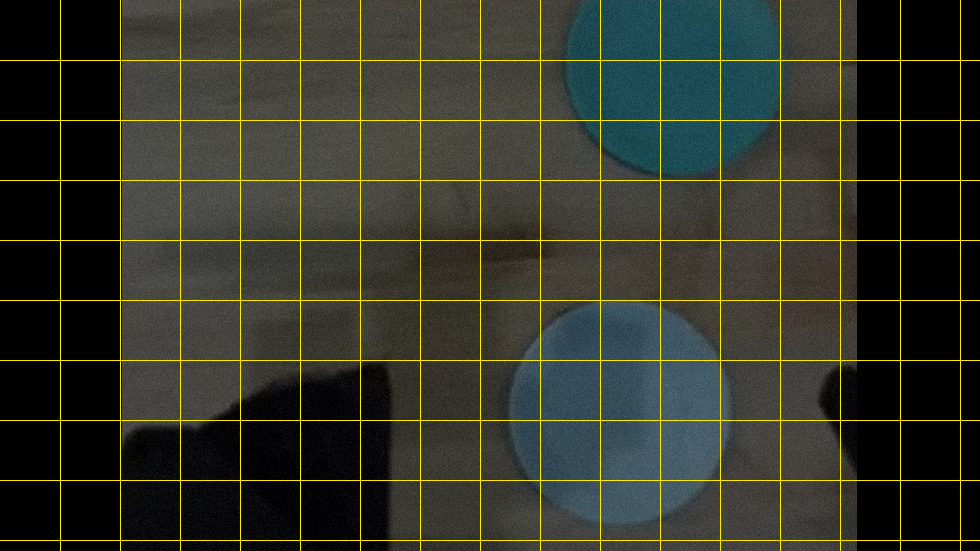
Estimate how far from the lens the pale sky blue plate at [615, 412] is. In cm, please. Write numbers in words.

Forty-nine centimetres.

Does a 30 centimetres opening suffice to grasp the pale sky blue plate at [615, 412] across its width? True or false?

True.

